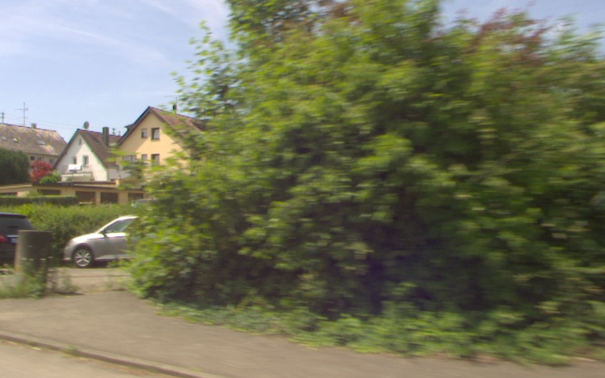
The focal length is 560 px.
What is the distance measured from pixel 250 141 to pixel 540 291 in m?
3.21

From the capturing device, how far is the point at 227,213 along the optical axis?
23.5 feet

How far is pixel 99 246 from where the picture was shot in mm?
15860

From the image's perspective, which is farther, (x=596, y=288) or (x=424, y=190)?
(x=596, y=288)

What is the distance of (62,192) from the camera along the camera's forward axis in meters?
48.2

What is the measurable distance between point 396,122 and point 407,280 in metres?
1.66

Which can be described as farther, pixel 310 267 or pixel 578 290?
pixel 310 267

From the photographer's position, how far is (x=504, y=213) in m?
5.78

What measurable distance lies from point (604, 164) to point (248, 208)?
388 cm

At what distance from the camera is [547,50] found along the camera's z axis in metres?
6.02

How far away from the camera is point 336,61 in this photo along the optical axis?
5.63 m

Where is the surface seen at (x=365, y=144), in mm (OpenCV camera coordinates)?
(720, -495, 6437)

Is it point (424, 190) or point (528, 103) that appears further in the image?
point (528, 103)

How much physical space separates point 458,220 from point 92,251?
12934 mm

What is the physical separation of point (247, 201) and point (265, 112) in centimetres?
104

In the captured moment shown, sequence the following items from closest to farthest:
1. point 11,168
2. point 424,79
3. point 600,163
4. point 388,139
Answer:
point 388,139
point 424,79
point 600,163
point 11,168

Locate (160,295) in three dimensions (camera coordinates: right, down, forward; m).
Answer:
(-2.11, 1.53, 8.25)

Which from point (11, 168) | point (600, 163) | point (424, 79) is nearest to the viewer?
point (424, 79)

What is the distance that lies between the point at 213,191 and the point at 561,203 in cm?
388

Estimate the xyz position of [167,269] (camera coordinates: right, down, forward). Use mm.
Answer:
(-1768, 1020, 7267)

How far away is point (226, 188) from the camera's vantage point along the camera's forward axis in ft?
22.0

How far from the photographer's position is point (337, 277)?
588 centimetres

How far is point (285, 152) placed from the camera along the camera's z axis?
5993 mm
